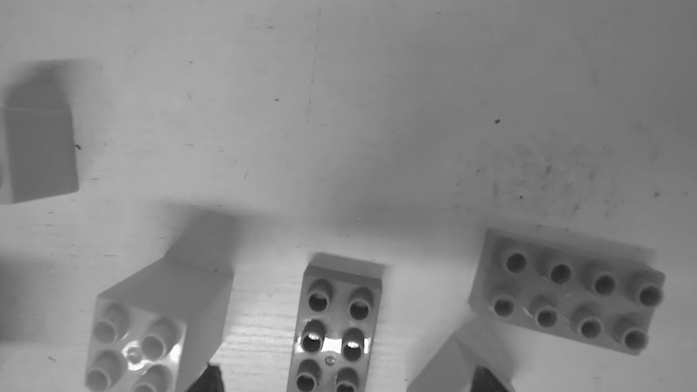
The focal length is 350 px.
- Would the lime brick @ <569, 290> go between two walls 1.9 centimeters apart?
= Nope.
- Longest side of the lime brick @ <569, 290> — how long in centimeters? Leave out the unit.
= 6.7
